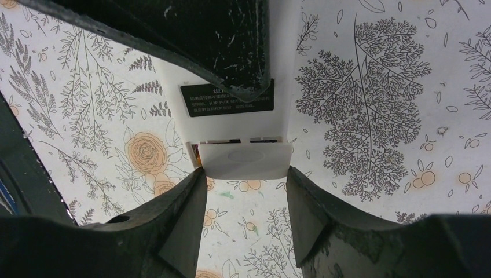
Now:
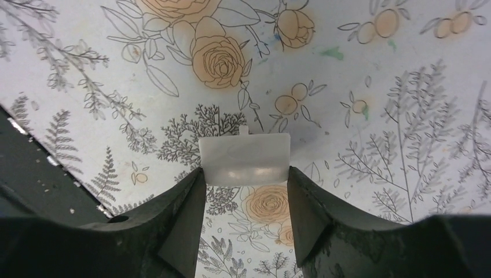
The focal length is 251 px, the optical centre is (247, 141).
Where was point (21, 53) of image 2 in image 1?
[79, 181]
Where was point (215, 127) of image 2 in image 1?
hidden
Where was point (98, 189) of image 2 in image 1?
hidden
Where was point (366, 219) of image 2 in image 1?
on the gripper
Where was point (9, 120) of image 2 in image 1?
[67, 210]
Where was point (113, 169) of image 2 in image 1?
hidden
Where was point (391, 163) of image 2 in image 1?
[285, 268]
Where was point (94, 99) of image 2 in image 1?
[106, 204]
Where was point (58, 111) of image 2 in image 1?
[89, 208]
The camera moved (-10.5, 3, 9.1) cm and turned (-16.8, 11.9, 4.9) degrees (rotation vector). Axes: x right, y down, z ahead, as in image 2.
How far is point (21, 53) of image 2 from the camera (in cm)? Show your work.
Match in image 1: (79, 181)
Lens distortion: small
With the camera's turn undone = (79, 181) rotated by (16.8, -11.9, -4.9) degrees = (-5, 126)
Parallax in y = 126 − 53 = 73 px
Pixels from centre = 126 − 141 = -15 px
Depth = (focal length × move down − pixels from centre × move ahead) / parallax = (251 × 3 − (-15) × 9.1) / 73 = (753 − (-136.5)) / 73 = 889.5 / 73 = 12.2 cm
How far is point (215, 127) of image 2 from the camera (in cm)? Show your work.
Match in image 1: hidden, so can't triangulate
Depth by eye ≈ 14.4 cm
